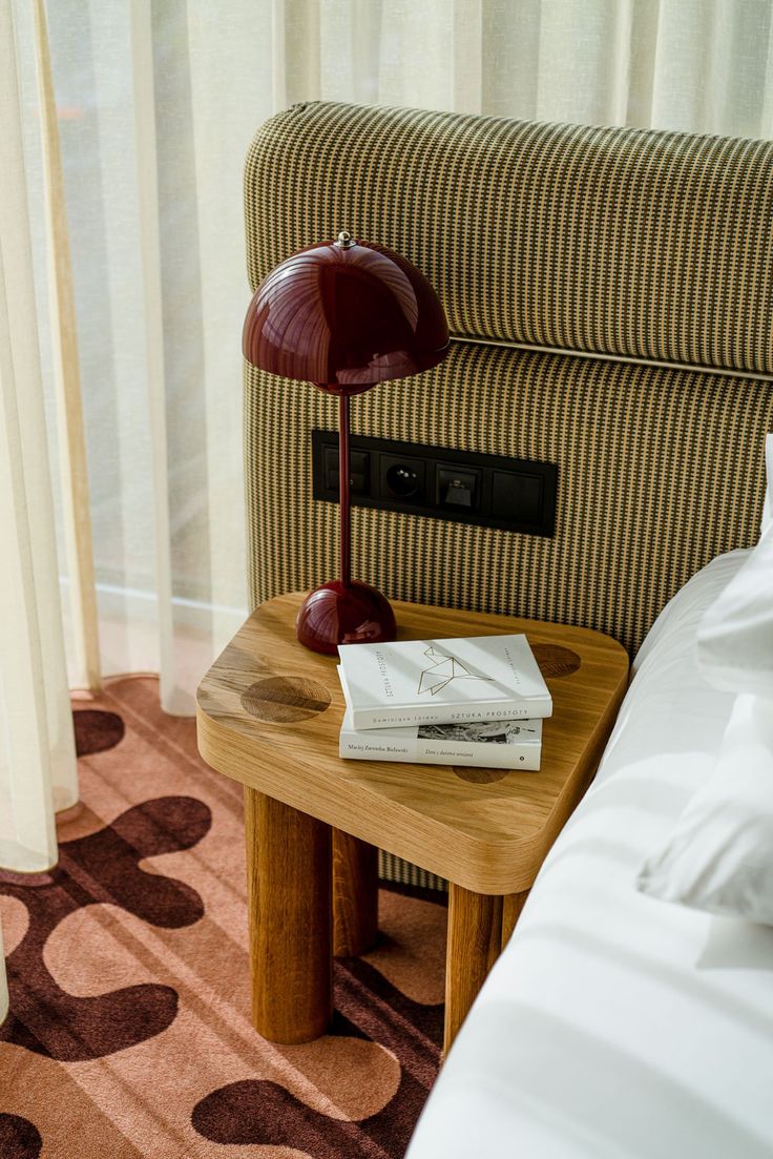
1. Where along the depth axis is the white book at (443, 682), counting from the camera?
1.98 m
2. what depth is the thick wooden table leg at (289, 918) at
2.14 m
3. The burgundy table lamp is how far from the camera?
1.92 m
